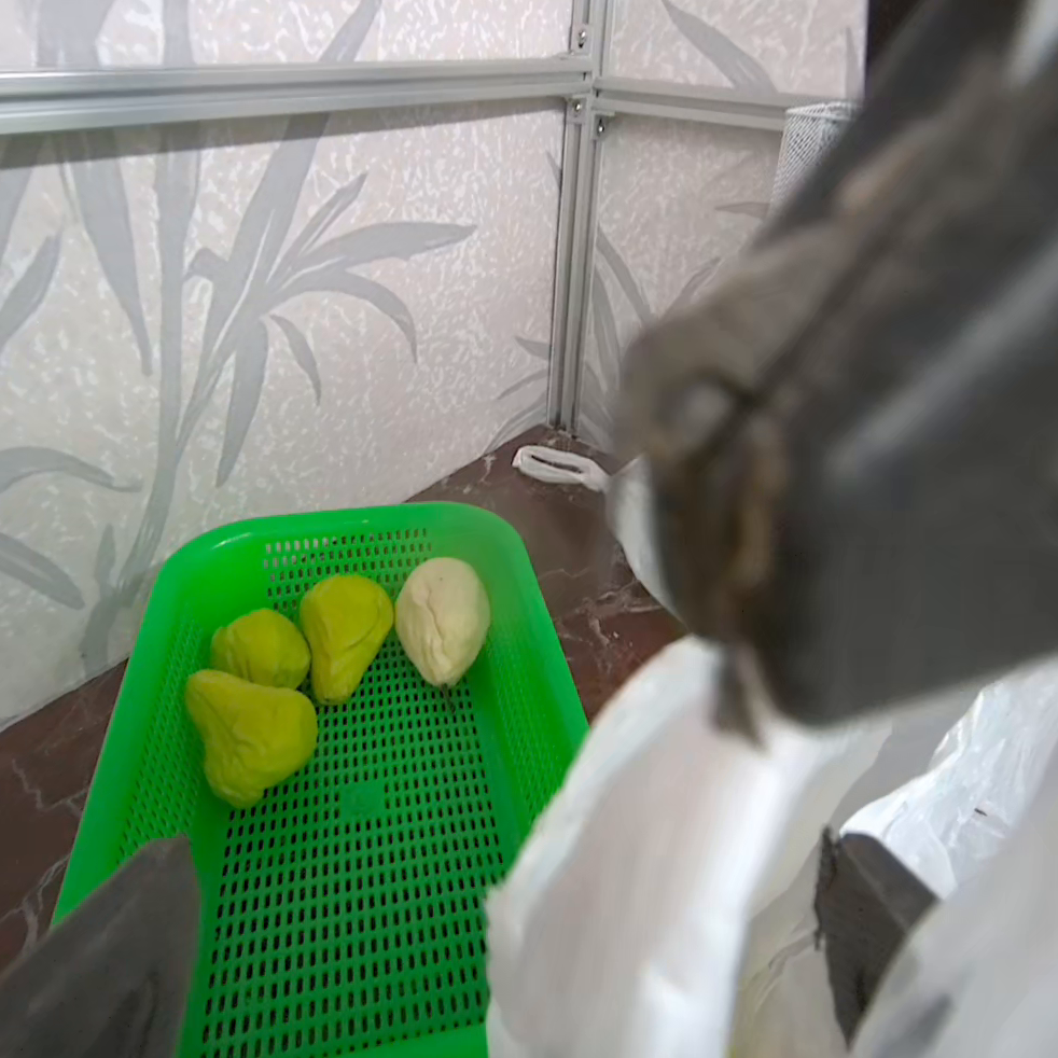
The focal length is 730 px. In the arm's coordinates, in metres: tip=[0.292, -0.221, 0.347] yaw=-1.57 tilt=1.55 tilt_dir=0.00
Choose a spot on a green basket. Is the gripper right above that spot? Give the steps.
Green basket: at (374, 898)
Where the gripper would land: below the image
Offset right in the image ≈ -0.074 m
Offset up in the image ≈ 0.208 m
Image right, in the arm's axes = (cos(yaw), sin(yaw)) = (cos(-1.57), sin(-1.57)) = (0.001, -1.000)
Image up, in the arm's axes = (-sin(yaw), cos(yaw)) = (1.000, 0.001)
Move = offset right * image right + offset up * image up = -0.074 * (0.001, -1.000) + 0.208 * (1.000, 0.001) = (0.208, 0.074) m
Goal = tip + move = (0.292, -0.221) + (0.208, 0.074) = (0.500, -0.147) m
Length of the move = sqrt(0.208^2 + 0.074^2) = 0.221 m
Lined up (within 0.02 m)? 0.221 >= 0.02, so no
